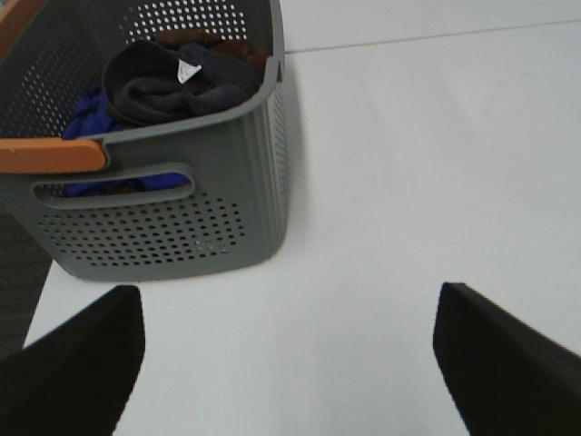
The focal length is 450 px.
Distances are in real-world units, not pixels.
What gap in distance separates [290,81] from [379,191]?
0.836 feet

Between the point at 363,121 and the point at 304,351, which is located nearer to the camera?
the point at 304,351

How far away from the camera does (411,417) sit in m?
0.35

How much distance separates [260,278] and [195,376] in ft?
0.35

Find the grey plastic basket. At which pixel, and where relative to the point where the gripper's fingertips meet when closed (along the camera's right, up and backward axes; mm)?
(182, 209), offset (-88, 22, -250)

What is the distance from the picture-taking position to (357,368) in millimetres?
381

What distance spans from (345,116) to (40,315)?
424 millimetres

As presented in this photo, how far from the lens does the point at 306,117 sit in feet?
2.01

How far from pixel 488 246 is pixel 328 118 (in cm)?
26.5

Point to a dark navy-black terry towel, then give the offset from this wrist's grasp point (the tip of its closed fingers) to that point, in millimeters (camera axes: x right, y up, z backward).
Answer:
(172, 82), offset (-124, 156, -360)

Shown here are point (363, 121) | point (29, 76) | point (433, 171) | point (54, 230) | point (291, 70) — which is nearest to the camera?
point (54, 230)

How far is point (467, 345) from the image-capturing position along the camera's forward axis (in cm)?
10.3

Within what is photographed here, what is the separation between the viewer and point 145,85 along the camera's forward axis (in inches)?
18.69

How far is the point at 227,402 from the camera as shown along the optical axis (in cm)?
37.3

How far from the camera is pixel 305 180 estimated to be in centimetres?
53.3

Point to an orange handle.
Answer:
(50,156)

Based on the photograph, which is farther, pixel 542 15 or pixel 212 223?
pixel 542 15

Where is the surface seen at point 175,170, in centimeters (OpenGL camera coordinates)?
(-8.2, 2.0, -32.6)

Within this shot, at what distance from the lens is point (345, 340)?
1.308 ft

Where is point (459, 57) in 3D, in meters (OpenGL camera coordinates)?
(0.255, 0.210, -0.674)

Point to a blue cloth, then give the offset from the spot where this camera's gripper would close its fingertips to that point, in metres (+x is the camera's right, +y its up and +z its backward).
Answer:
[91, 113], offset (-0.238, 0.133, -0.422)
